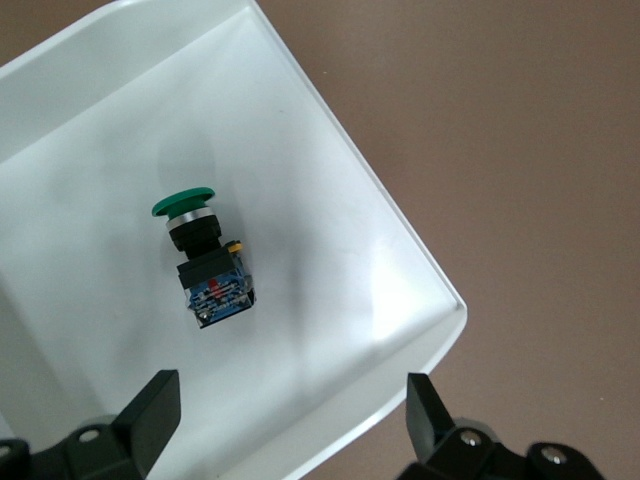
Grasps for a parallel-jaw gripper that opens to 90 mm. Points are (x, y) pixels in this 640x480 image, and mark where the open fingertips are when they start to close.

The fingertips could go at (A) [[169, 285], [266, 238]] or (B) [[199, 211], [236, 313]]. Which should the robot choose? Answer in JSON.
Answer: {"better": "A", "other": "finger_hits_object"}

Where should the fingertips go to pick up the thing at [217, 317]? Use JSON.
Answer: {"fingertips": [[171, 272], [258, 236]]}

